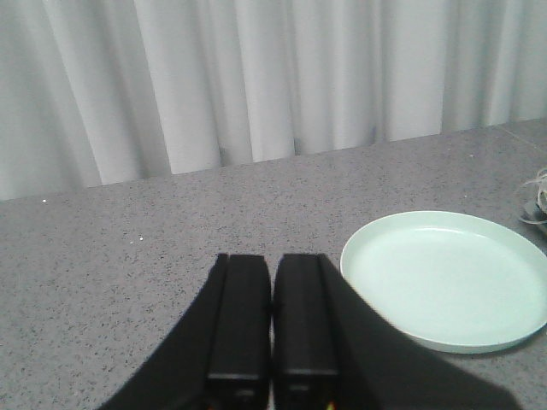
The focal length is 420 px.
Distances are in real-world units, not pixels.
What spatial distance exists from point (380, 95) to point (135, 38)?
1.306 ft

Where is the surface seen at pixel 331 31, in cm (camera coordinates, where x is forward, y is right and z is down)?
(61.5, 8.3, -22.6)

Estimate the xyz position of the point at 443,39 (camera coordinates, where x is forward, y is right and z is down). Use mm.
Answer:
(630, 252, -218)

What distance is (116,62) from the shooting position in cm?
63.4

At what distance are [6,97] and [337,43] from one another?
49.8 centimetres

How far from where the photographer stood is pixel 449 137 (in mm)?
683

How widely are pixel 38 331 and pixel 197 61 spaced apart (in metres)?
0.413

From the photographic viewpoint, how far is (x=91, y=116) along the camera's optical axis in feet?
2.057

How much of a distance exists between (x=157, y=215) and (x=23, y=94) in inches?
11.57

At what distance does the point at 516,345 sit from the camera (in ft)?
1.052

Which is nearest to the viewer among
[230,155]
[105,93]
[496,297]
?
[496,297]

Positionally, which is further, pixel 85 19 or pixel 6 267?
pixel 85 19

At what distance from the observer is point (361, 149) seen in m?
0.682

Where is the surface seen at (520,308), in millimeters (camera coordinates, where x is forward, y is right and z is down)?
(348, 203, 101)

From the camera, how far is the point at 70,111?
670mm

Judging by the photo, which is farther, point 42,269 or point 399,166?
point 399,166

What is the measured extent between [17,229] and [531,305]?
0.609m

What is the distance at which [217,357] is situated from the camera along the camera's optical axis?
0.075 meters

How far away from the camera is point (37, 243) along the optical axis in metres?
0.538

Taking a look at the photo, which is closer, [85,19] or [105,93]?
[85,19]

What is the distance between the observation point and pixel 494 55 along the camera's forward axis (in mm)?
664

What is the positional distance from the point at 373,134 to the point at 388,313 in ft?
1.375

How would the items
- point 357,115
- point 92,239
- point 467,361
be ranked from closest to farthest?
1. point 467,361
2. point 92,239
3. point 357,115
